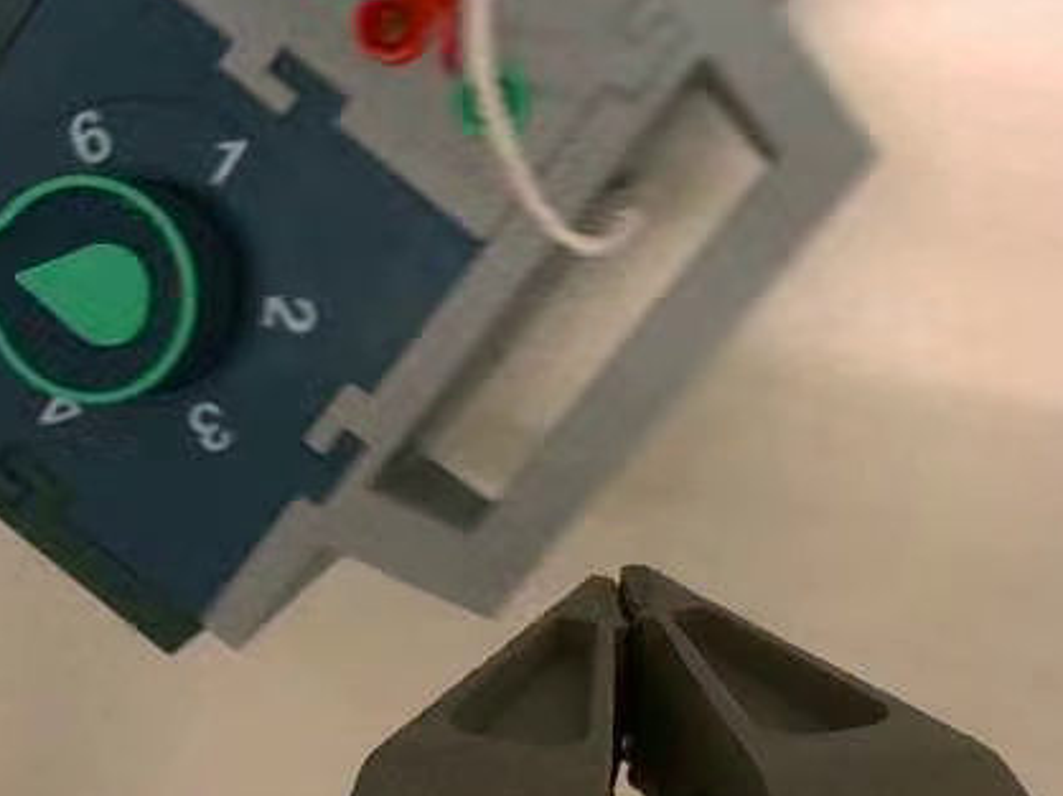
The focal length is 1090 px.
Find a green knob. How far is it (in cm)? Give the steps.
Location: (85, 293)
Opposite edges: (28, 190), (87, 403)
Apparent size = √((87 − 28)² + (403 − 190)²) = 221 px
True size ≈ 4.0 cm
Depth = focal length × true size ÷ apparent size = 1090 × 4.0 ÷ 221 = 19.7 cm
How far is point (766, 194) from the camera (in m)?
0.20
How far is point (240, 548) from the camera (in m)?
0.22
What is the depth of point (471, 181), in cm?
20.5
